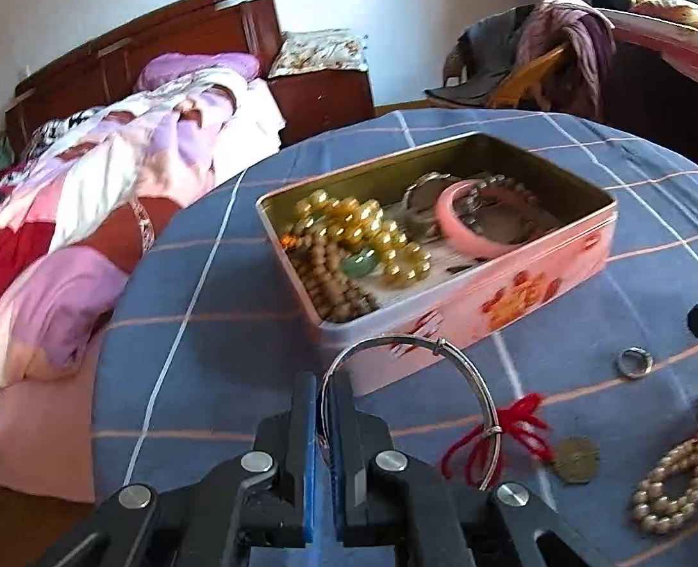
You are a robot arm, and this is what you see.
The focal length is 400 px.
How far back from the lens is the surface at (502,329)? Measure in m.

It's about 0.197 meters away.

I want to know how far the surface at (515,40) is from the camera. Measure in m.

The surface at (515,40) sits about 1.092 meters away.

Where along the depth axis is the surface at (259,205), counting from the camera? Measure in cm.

It's about 25.1 centimeters away.

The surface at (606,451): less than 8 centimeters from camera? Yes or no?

No.

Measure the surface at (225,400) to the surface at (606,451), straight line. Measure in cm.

It's about 17.9 centimeters.

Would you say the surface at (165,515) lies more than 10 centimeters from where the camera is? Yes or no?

No.

